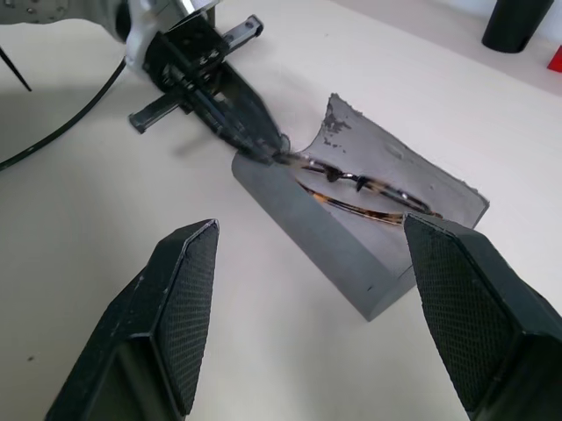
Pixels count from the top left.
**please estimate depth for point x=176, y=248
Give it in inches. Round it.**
3 inches

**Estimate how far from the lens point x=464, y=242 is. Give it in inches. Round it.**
3 inches

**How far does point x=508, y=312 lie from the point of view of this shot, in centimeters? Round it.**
6 centimeters

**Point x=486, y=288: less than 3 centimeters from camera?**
no

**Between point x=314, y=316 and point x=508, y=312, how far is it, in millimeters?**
152 millimeters

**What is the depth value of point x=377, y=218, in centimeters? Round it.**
25 centimeters

